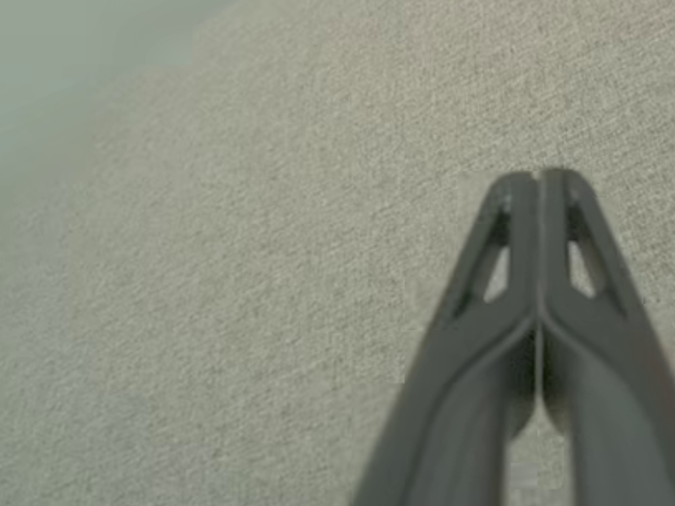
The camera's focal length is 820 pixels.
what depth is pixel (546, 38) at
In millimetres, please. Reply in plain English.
The camera is separated from pixel (546, 38) by 264 millimetres.
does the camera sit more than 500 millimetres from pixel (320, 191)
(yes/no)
No.
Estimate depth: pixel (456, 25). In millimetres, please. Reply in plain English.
Pixel (456, 25) appears at a camera distance of 307 millimetres.
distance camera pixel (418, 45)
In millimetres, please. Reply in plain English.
Pixel (418, 45) sits 317 millimetres from the camera.
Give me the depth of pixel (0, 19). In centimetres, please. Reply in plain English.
The camera sees pixel (0, 19) at a depth of 92.9 centimetres.
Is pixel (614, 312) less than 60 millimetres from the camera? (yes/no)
No.
